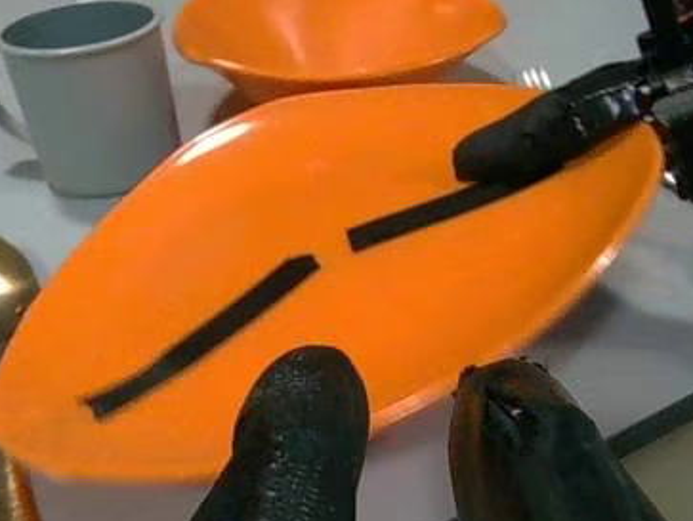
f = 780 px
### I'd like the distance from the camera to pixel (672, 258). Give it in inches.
About 13.0 in.

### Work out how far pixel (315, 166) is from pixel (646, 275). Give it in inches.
About 5.9 in.

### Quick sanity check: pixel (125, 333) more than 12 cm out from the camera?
Yes.

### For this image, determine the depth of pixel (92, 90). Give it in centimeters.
About 36.6 cm.

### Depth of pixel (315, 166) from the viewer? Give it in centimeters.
About 35.1 cm.

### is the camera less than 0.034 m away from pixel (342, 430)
No.

